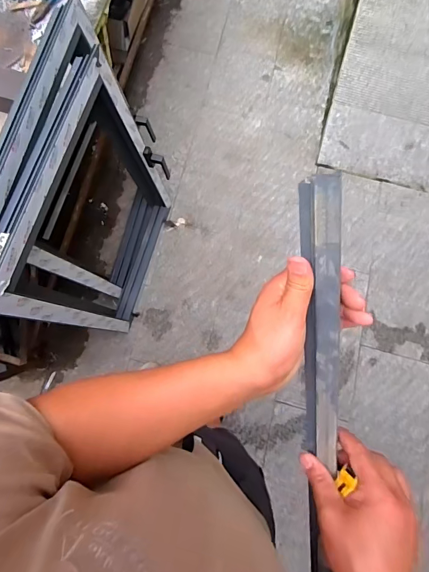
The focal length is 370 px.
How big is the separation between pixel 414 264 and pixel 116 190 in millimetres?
1298

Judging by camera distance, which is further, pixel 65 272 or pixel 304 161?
pixel 304 161

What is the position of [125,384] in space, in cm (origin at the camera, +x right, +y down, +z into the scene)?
(-9.5, 9.8, 40.3)

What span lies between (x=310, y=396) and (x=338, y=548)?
0.141 meters

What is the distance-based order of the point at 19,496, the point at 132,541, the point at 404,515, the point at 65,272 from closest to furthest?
1. the point at 19,496
2. the point at 132,541
3. the point at 404,515
4. the point at 65,272

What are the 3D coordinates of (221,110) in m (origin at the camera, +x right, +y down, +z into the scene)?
(0.031, -0.822, 1.632)

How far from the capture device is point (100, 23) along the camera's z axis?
91.9 cm

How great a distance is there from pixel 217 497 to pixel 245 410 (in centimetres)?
113.5

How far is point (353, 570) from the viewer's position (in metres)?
0.431

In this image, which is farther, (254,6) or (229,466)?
(254,6)

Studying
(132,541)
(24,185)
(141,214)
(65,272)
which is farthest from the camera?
(141,214)

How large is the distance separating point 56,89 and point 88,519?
76.9 centimetres

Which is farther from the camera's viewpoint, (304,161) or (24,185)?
(304,161)

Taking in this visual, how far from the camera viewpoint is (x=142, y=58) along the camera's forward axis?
5.293 ft

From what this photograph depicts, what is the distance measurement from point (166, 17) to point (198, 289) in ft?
4.363

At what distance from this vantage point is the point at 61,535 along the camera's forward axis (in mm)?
242

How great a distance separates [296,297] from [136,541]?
234 millimetres

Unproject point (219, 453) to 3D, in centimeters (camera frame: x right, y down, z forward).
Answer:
(0.1, 29.9, 76.0)

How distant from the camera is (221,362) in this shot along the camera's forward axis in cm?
40.4

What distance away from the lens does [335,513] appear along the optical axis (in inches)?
18.22

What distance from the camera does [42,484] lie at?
0.922 ft

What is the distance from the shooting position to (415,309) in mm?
1661

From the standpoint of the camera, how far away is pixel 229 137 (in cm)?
161.9
